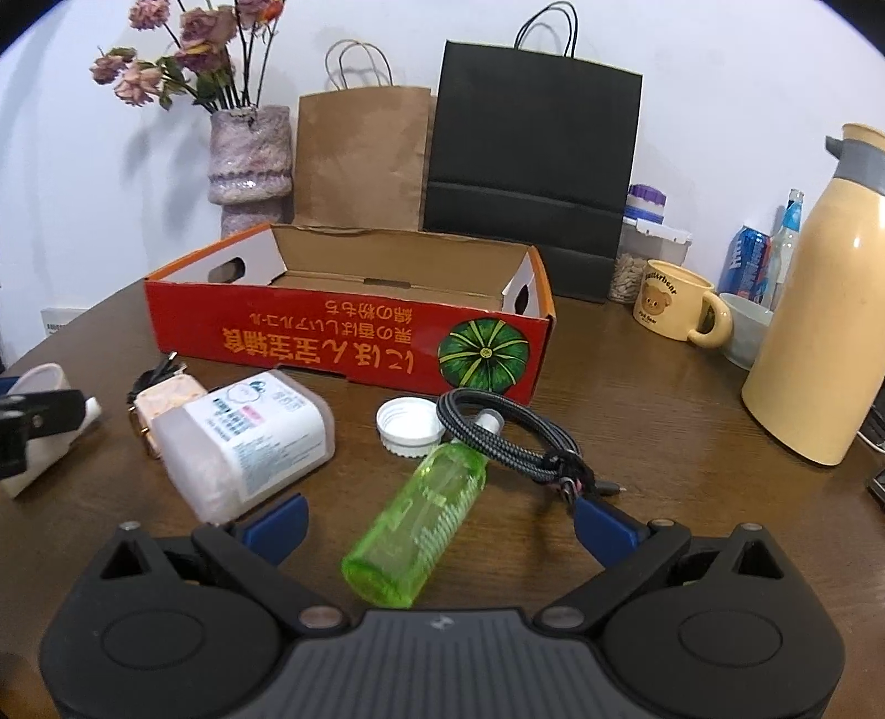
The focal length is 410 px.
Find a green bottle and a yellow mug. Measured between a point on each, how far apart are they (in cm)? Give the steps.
Green bottle: at (388, 567), depth ~ 14.4 cm
Yellow mug: at (674, 298), depth ~ 42.6 cm
Offset across the image ~ 34.8 cm
Depth offset = 42.6 - 14.4 = 28.2 cm
Straight-line distance = sqrt(offset across the image**2 + depth offset**2) = sqrt(34.8**2 + 28.2**2) = 44.8 cm
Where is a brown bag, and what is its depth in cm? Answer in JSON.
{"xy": [360, 146], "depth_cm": 49.2}
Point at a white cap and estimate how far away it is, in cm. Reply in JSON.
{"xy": [410, 428], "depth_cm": 23.6}
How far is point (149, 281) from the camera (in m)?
0.269
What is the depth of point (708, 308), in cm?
43.3
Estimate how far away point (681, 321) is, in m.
0.435
